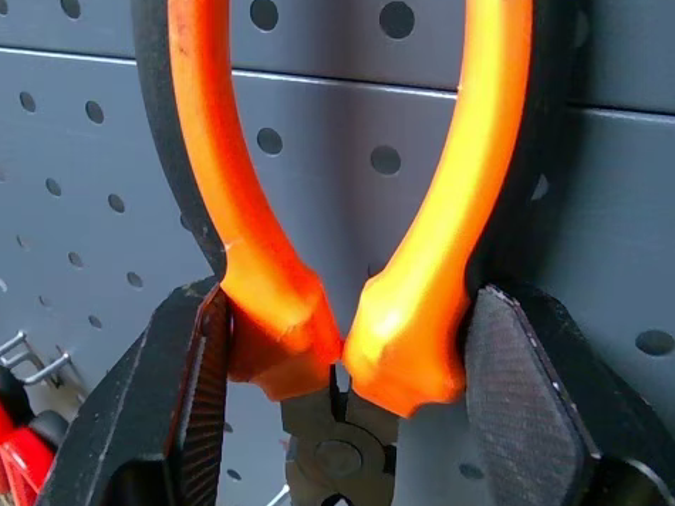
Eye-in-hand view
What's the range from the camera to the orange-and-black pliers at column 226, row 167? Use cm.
7.7 centimetres
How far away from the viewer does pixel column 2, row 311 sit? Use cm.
20.7 centimetres
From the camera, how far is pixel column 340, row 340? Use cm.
9.4 centimetres
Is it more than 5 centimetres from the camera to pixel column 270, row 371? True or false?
true
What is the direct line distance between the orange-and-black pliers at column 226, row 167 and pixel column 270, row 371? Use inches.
1.3 inches
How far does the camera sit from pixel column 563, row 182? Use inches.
3.7 inches
